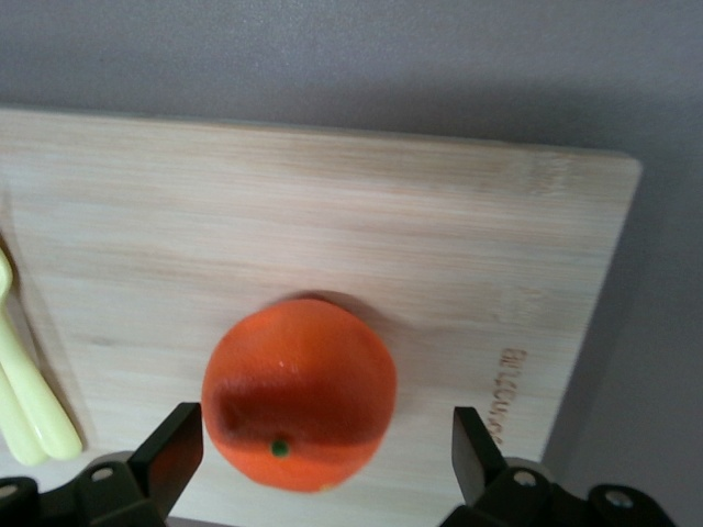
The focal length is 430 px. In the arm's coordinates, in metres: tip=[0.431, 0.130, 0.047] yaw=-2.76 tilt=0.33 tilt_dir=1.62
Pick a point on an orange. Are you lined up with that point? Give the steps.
Orange: pixel (298, 392)
Spot straight below the gripper: (328, 429)
Gap right in the image ≈ -0.007 m
Gap up in the image ≈ 0.025 m
Image right, in the arm's axes = (cos(yaw), sin(yaw)) = (cos(-2.76), sin(-2.76)) = (-0.928, -0.372)
Image up, in the arm's axes = (-sin(yaw), cos(yaw)) = (0.372, -0.928)
Move = gap right × image right + gap up × image up = -0.007 × (-0.928, -0.372) + 0.025 × (0.372, -0.928) = (0.016, -0.021) m
Target = tip + move = (0.431, 0.130) + (0.016, -0.021) = (0.447, 0.109) m
Distance to move = √(0.016² + (-0.021)²) = 0.026 m
Lined up (within 0.02 m)? 0.026 ≥ 0.02, so no
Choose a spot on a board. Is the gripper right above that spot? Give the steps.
Board: pixel (330, 219)
Spot straight below the gripper: (328, 429)
Gap right in the image ≈ -0.002 m
Gap up in the image ≈ 0.073 m
Image right, in the arm's axes = (cos(yaw), sin(yaw)) = (cos(-2.76), sin(-2.76)) = (-0.928, -0.372)
Image up, in the arm's axes = (-sin(yaw), cos(yaw)) = (0.372, -0.928)
Move = gap right × image right + gap up × image up = -0.002 × (-0.928, -0.372) + 0.073 × (0.372, -0.928) = (0.029, -0.067) m
Target = tip + move = (0.431, 0.130) + (0.029, -0.067) = (0.460, 0.063) m
Distance to move = √(0.029² + (-0.067)²) = 0.073 m
Lined up (within 0.02 m)? 0.073 ≥ 0.02, so no
